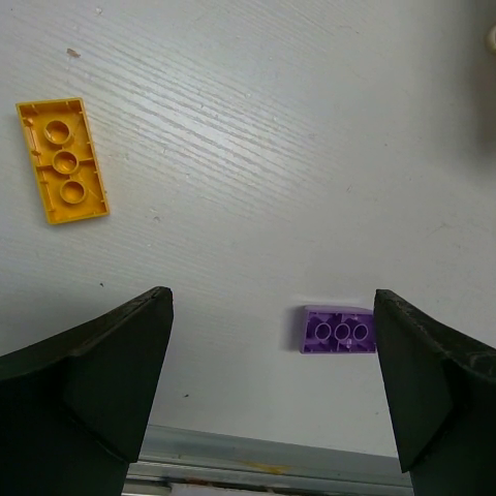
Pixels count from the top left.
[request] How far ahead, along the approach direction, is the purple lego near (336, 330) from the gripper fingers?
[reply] about 6.2 cm
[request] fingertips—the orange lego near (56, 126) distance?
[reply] about 15.9 cm
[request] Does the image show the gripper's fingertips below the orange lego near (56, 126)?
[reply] yes
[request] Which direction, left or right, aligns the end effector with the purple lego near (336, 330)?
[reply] right
